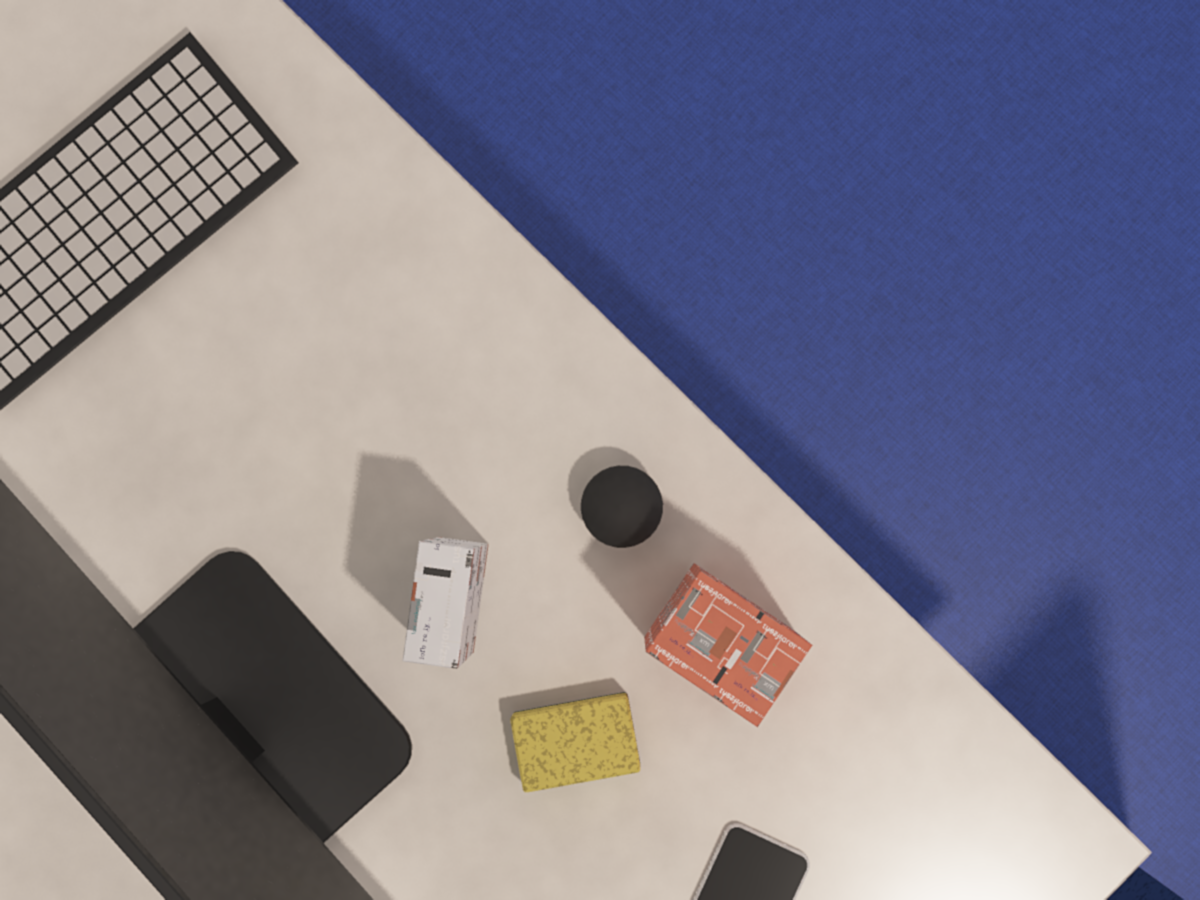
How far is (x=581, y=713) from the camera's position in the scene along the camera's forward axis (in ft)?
5.492

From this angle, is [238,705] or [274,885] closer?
[274,885]

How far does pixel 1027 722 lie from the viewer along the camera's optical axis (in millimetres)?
2379

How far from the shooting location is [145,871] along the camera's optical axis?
121.4 cm

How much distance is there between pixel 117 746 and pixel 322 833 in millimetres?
397

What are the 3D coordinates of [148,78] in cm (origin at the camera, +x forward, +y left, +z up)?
(171.2, 34.6, 28.5)

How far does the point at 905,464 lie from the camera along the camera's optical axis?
2387mm

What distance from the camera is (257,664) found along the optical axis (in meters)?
1.704

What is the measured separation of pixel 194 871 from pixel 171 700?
275mm

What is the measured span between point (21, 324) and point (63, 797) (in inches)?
14.35

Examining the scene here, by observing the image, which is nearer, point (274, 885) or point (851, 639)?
point (274, 885)

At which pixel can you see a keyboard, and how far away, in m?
[124, 205], 1.707 m

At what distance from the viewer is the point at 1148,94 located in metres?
2.392

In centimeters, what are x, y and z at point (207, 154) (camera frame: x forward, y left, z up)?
(170.9, 30.1, 22.6)

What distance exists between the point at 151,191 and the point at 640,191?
0.795m

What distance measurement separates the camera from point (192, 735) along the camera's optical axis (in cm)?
150.2

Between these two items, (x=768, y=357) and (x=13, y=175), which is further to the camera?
(x=768, y=357)

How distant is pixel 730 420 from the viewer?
2390mm
